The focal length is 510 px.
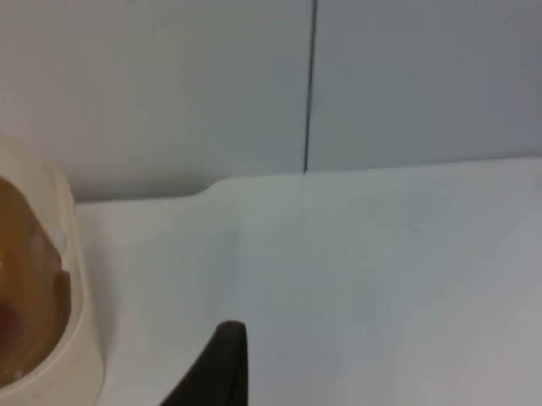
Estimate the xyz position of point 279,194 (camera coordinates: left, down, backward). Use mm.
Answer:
(-12, -31, -689)

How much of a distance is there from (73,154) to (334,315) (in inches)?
15.06

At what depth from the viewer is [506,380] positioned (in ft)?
1.701

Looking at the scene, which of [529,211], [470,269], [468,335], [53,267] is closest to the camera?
[53,267]

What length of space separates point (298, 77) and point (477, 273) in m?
0.307

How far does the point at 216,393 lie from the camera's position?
82 mm

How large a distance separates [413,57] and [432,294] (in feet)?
0.884

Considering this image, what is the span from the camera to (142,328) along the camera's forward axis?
565 millimetres

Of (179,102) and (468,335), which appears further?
(179,102)

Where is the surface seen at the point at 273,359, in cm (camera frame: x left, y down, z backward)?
(-0.3, 14.7, -53.8)

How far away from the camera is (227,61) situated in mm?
572

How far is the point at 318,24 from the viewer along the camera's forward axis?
546 mm

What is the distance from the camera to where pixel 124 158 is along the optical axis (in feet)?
2.197

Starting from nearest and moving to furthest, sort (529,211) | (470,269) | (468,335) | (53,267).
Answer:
(53,267) < (468,335) < (470,269) < (529,211)

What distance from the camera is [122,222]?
665 mm

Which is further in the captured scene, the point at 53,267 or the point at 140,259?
the point at 140,259

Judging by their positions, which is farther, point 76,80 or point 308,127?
point 308,127

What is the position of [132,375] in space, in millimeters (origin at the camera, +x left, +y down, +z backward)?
(140, 162, -530)

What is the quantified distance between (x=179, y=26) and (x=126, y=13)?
0.052m

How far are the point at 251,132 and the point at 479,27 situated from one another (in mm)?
282

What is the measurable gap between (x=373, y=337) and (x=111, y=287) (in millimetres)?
302

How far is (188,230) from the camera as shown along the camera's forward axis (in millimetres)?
653

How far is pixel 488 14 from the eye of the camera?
1.811 feet
